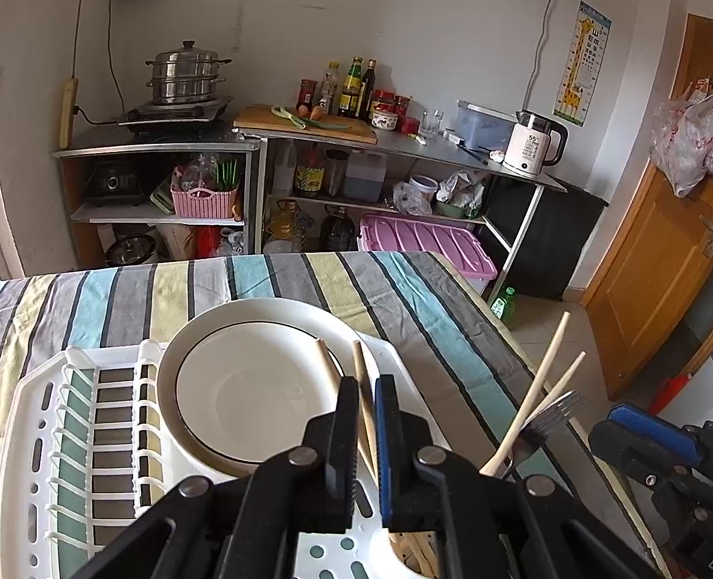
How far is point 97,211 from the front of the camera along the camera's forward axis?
0.994m

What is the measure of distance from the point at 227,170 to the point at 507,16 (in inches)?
53.17

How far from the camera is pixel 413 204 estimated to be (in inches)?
56.04

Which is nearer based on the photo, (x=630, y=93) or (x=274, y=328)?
(x=274, y=328)

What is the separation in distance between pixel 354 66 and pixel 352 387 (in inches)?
55.01

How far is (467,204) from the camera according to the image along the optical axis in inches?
58.86

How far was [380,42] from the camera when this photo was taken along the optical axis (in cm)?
116.2

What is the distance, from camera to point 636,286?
1342mm

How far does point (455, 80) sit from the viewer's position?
1.281m

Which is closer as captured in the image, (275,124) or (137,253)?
(275,124)

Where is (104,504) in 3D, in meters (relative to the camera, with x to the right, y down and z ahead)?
(-0.189, 0.158, 0.175)

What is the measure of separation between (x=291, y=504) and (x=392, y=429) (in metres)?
0.034

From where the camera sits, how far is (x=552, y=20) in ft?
3.588

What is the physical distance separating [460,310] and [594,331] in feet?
5.671

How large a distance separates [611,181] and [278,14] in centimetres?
181.0

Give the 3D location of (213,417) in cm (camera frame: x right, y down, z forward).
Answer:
(-9.6, 8.5, 21.2)

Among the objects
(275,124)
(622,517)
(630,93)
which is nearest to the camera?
(622,517)

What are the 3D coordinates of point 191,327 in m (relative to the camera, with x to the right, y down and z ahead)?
(-0.123, 0.028, 0.242)

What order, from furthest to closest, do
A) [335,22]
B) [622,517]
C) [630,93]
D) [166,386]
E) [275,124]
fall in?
[630,93]
[335,22]
[275,124]
[622,517]
[166,386]

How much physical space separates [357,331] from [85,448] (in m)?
0.300

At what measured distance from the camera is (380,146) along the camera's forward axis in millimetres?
1011

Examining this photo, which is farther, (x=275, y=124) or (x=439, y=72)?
(x=439, y=72)

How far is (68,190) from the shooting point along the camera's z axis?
35.21 inches
